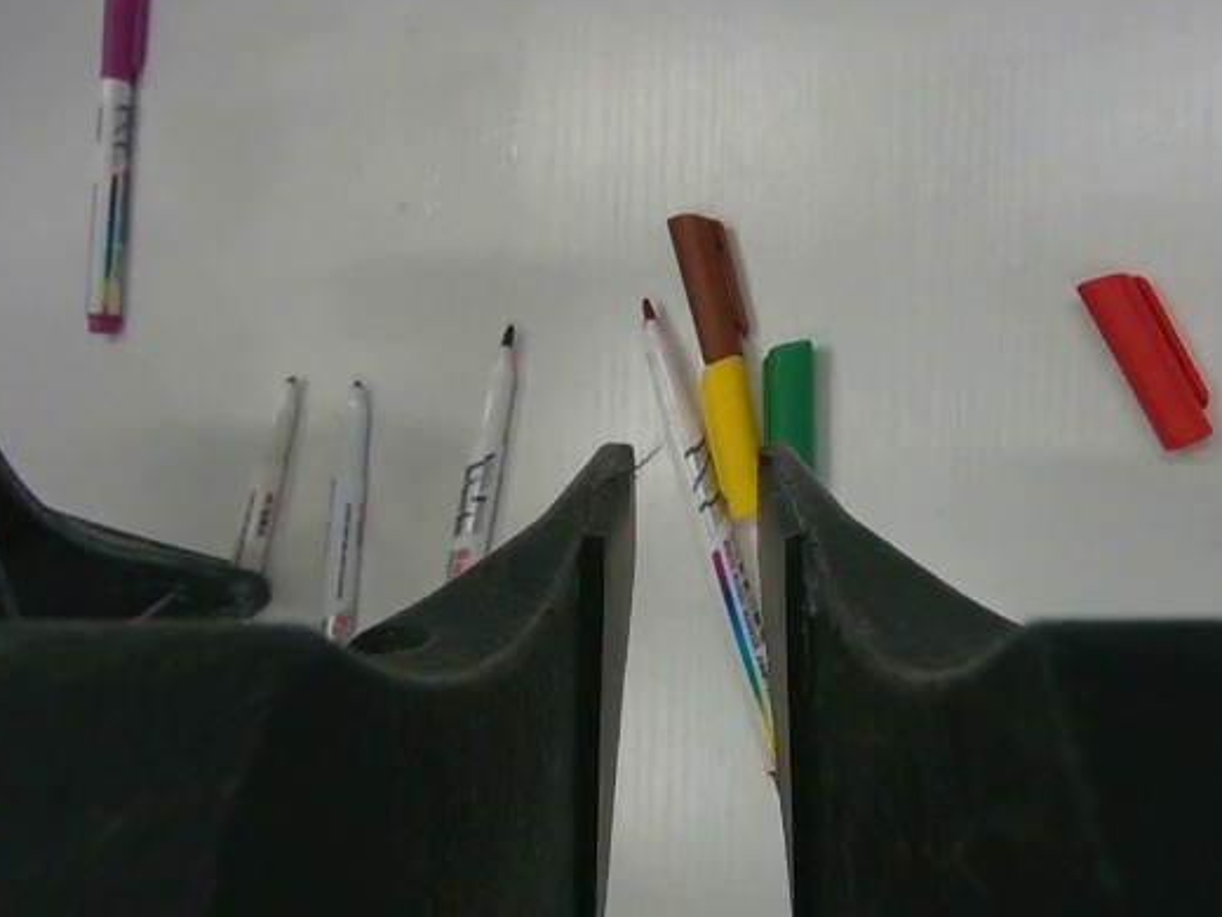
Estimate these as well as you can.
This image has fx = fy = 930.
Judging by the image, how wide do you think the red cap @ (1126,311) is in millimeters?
14mm.
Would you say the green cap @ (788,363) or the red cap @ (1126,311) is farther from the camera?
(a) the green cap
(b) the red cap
(a)
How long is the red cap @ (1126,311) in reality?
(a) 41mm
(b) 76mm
(a)
